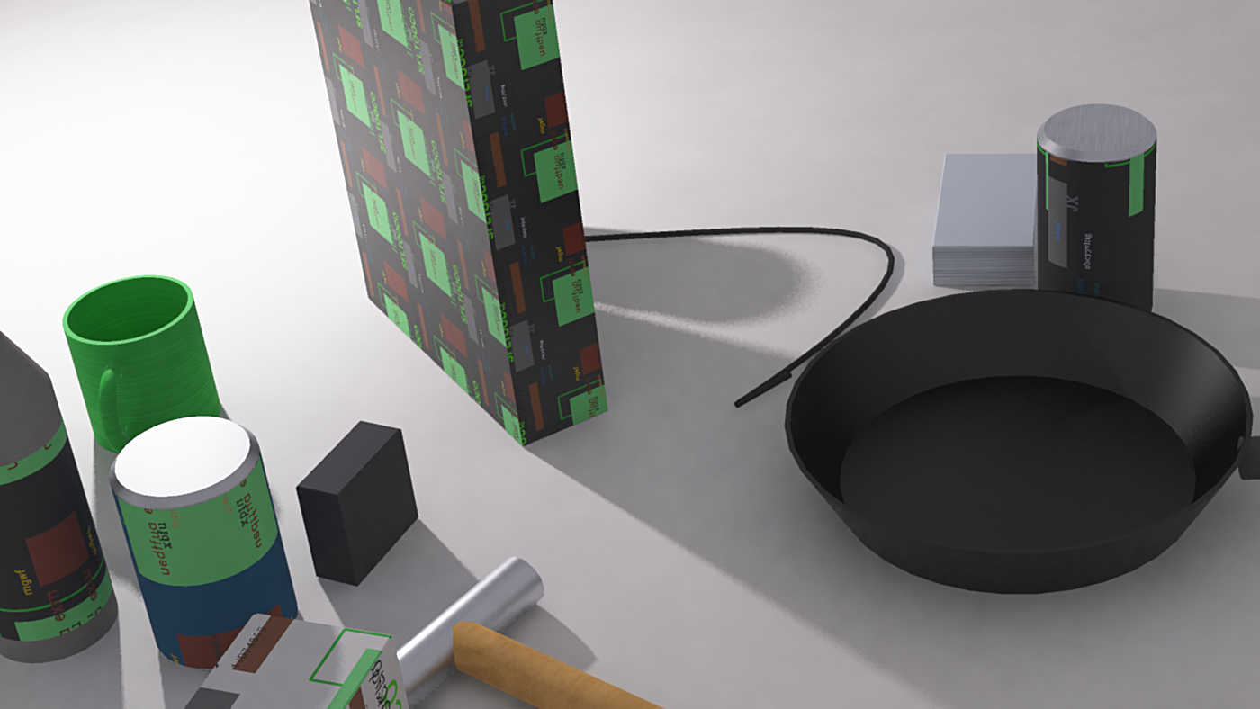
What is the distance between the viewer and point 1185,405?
46.84 inches

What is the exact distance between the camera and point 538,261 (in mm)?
1201

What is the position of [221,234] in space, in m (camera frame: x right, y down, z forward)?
(-0.276, -0.081, 1.501)

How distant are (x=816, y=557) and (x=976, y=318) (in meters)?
0.195

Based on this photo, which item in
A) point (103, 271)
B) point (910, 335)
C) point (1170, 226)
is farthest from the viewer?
point (103, 271)

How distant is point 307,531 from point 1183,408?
471mm

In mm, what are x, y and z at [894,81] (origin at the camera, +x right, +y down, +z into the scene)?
(189, -196, 1586)

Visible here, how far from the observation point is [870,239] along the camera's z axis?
4.587ft

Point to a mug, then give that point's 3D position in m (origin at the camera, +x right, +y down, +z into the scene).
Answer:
(143, 365), at (-0.275, 0.006, 1.254)

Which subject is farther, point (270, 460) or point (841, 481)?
point (270, 460)

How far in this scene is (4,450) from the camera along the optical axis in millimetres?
1067

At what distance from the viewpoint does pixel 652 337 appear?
4.377 feet

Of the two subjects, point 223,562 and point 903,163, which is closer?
point 223,562

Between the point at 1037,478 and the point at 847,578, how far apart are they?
0.125m

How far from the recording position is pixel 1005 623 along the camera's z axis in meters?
1.083

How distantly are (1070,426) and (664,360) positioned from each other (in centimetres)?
24.6

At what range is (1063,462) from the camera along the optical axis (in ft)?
3.870

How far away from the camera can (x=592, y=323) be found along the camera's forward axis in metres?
1.239
